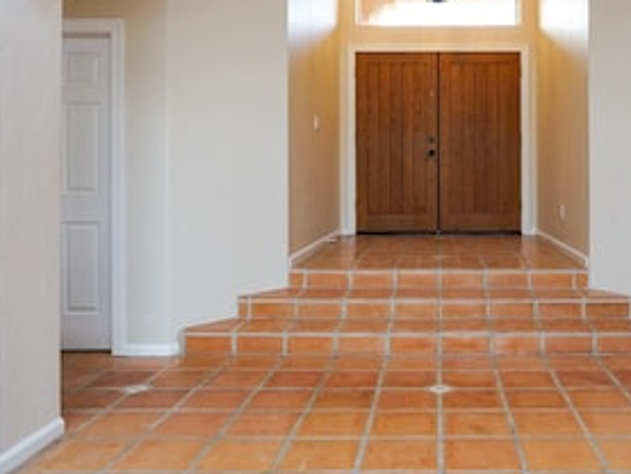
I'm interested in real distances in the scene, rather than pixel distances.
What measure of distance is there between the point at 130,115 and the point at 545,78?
3.81 meters

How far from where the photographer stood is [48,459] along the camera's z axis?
11.2 feet

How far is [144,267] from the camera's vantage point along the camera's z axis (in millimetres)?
5059

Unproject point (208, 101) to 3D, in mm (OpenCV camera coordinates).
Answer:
(-660, -870, 4991)

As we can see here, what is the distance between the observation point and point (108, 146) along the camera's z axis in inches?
199

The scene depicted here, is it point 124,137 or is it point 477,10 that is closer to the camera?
point 124,137

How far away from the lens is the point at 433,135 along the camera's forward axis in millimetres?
7763

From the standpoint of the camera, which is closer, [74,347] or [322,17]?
[74,347]

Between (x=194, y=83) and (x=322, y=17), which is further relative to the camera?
(x=322, y=17)

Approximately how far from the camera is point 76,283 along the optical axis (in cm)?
520

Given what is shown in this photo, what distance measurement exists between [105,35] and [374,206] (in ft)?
12.0

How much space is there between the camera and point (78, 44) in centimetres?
499

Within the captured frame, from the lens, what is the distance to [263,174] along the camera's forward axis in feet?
16.8

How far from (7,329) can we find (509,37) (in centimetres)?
575

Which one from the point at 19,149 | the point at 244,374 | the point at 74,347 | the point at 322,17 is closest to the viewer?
the point at 19,149

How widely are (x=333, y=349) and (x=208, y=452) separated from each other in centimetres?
145

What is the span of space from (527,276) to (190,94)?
252cm

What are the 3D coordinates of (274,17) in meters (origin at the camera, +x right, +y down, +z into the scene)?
(-0.26, -1.44, 5.01)

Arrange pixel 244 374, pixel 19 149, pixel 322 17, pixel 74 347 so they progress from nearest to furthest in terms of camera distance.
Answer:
pixel 19 149, pixel 244 374, pixel 74 347, pixel 322 17

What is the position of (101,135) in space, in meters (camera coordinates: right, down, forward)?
(-1.31, -0.65, 5.07)

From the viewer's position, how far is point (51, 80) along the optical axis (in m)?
3.43

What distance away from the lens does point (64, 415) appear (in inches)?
155

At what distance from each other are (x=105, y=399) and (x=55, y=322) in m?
0.72
